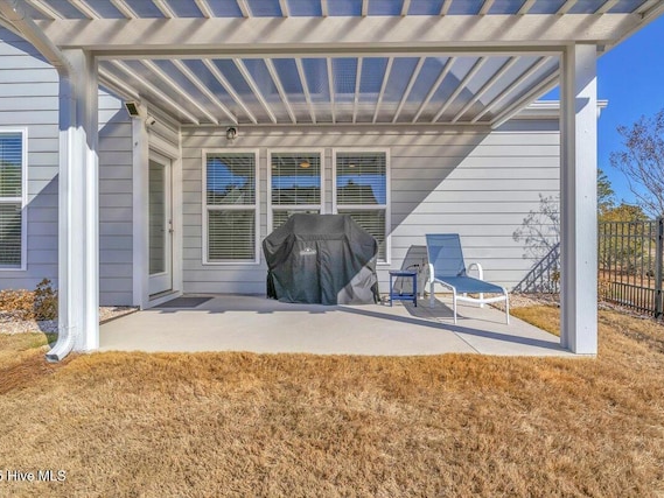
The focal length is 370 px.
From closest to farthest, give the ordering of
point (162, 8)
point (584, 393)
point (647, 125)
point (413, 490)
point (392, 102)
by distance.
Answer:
1. point (413, 490)
2. point (584, 393)
3. point (162, 8)
4. point (392, 102)
5. point (647, 125)

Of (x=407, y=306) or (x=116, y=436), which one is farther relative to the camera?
(x=407, y=306)

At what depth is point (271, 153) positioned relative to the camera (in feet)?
21.0

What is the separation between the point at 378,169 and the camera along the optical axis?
6425 mm

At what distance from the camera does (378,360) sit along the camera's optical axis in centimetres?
304

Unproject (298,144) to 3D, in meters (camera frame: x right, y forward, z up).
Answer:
(-0.59, 6.38, 1.82)

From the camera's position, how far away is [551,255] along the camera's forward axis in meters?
6.33

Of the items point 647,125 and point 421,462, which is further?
point 647,125

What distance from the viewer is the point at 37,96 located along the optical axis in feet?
17.5

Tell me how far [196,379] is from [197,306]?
2.85m

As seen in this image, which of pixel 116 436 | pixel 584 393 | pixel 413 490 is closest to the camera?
pixel 413 490

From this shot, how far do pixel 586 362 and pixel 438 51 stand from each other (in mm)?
2991

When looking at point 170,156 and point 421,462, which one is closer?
point 421,462

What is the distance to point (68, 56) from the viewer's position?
10.8ft

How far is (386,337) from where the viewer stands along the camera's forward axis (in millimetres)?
3708

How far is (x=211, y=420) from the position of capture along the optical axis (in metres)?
2.20

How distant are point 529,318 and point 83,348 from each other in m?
4.81

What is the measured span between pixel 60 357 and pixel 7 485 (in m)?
1.63

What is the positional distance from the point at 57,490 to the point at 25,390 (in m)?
1.32

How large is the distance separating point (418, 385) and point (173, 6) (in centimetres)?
358

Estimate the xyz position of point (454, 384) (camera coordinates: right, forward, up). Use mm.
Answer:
(879, 2635, -971)

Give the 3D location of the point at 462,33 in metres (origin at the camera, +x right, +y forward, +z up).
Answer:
(1.12, 3.15, 1.85)

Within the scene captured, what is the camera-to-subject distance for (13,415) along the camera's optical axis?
2269 mm
